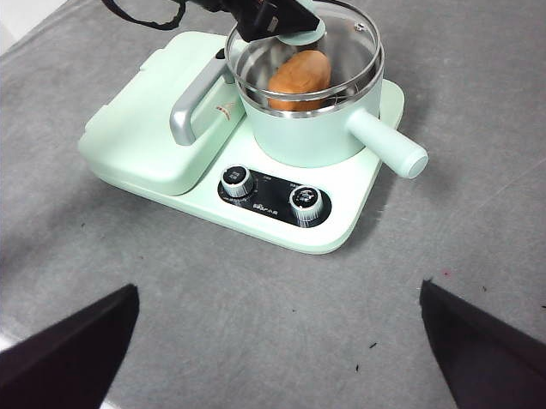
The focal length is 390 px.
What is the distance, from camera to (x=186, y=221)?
0.493m

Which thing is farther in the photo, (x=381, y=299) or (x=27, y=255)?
(x=27, y=255)

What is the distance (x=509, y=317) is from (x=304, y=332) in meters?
0.195

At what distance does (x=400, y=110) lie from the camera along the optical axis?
0.466m

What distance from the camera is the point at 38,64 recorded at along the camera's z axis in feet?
2.508

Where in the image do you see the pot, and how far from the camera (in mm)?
(311, 136), 392 mm

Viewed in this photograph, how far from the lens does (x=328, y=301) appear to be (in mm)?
404

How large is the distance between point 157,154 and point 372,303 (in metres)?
0.284

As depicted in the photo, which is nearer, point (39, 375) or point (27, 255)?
point (39, 375)

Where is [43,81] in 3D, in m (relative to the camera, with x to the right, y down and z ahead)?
(-0.427, -0.231, 0.729)

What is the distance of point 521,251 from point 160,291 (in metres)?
0.391

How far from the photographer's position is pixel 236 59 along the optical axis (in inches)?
16.14

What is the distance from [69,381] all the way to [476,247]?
1.353 feet

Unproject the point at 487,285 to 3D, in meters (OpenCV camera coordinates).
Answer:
(0.213, 0.081, 0.385)

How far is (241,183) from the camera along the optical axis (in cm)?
41.5

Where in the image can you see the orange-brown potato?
[300, 77]

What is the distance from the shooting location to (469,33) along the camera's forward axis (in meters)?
0.599

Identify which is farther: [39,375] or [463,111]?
[463,111]

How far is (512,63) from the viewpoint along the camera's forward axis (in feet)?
1.790
